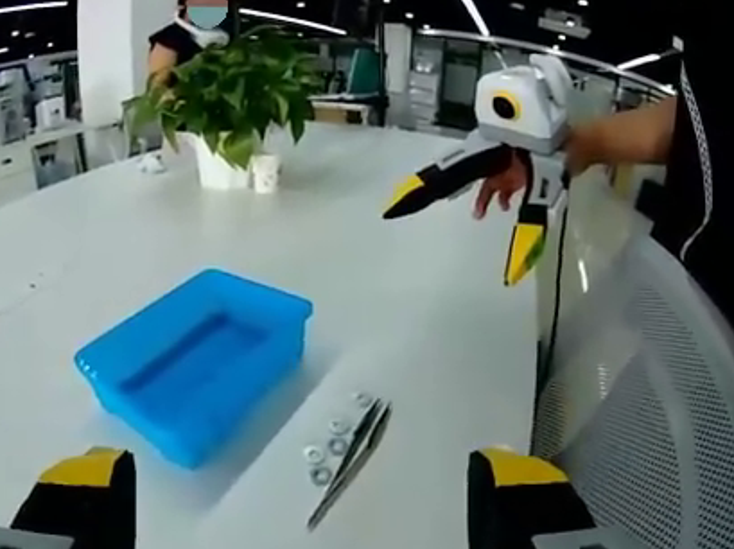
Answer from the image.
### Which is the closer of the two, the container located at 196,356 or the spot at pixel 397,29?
container located at 196,356

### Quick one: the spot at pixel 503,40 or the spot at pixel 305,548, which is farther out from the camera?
spot at pixel 503,40

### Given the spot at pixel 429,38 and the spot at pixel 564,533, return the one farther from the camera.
spot at pixel 429,38

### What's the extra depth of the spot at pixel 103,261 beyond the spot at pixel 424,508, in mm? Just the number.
226

